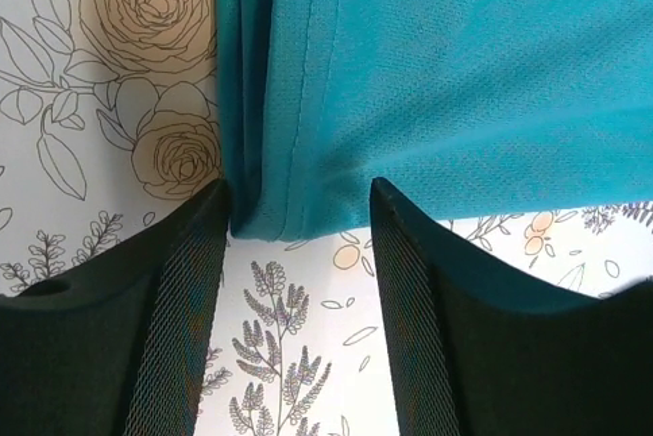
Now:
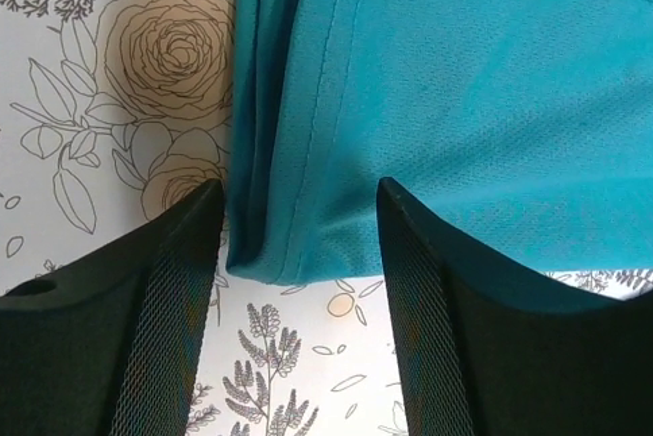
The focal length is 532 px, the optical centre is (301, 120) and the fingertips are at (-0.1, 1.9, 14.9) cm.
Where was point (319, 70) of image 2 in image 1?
[307, 11]
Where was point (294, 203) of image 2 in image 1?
[291, 153]
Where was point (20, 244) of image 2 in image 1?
[10, 216]
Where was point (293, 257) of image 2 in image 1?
[295, 211]
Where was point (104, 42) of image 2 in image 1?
out of view
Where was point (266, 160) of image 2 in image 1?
[257, 111]
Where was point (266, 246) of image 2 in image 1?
[265, 200]
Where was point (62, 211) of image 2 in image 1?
[50, 178]
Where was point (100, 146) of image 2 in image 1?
[83, 107]
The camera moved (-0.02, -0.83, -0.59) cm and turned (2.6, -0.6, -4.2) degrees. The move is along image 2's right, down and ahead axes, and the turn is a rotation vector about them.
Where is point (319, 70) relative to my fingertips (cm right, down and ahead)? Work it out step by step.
Match in image 1: (307, 11)
Lens distortion: small
With the camera's turn undone = (307, 11) rotated by (-2.6, 0.6, 4.2) degrees = (320, 37)
Parallax in y = 37 - 70 = -33 px
Pixels from centre = 37 - 120 = -83 px
Depth = (focal length * move down - pixels from centre * move ahead) / parallax = (532 * (-0.83) - (-83) * (-0.59)) / (-33) = (-441.56 - 48.97) / (-33) = -490.53 / (-33) = 14.9 cm
Right of the camera = (x - centre x) * depth / focal length = (319 - 301) * 14.9 / 532 = 0.5 cm
Down from the camera = (y - centre y) * depth / focal length = (70 - 120) * 14.9 / 532 = -1.4 cm
Offset = (right, down, depth) - fingertips = (0.5, -1.4, 14.9) - (-0.1, 1.9, 14.9) = (0.6, -3.3, 0.0) cm
Would the fingertips close on that exact spot? no
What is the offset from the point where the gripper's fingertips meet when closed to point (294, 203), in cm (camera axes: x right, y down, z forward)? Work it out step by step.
Match in image 1: (291, 153)
Lens distortion: small
With the camera's turn undone = (291, 153) rotated by (-2.6, 0.6, 4.2) degrees = (293, 177)
Parallax in y = 177 - 203 = -26 px
Pixels from centre = 177 - 120 = 57 px
Depth = (focal length * move down - pixels from centre * move ahead) / parallax = (532 * (-0.83) - 57 * (-0.59)) / (-26) = (-441.56 - (-33.63)) / (-26) = -407.93 / (-26) = 15.7 cm
Right of the camera = (x - centre x) * depth / focal length = (294 - 301) * 15.7 / 532 = -0.2 cm
Down from the camera = (y - centre y) * depth / focal length = (203 - 120) * 15.7 / 532 = 2.4 cm
Offset = (right, down, depth) - fingertips = (-0.2, 2.4, 15.7) - (-0.1, 1.9, 14.9) = (-0.1, 0.5, 0.8) cm
Would the fingertips close on that exact spot? yes
